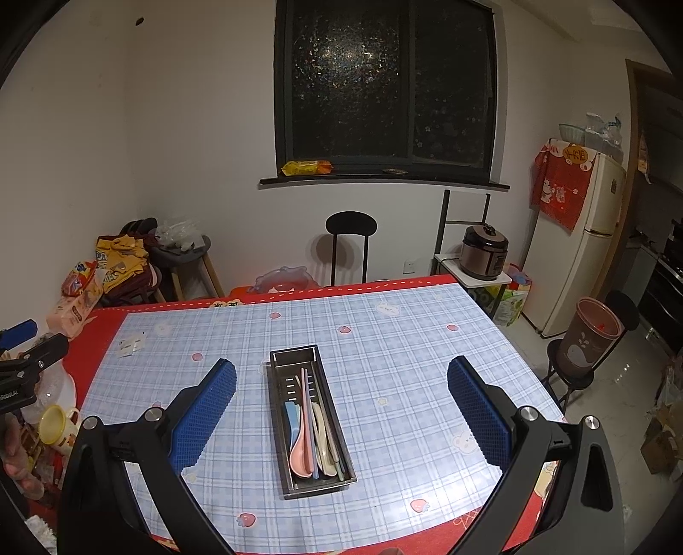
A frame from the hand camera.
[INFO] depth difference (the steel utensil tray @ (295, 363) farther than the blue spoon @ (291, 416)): 0.13 meters
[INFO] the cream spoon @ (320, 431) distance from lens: 0.37 meters
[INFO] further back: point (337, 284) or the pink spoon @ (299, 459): Point (337, 284)
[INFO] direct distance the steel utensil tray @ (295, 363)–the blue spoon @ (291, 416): 0.14 meters
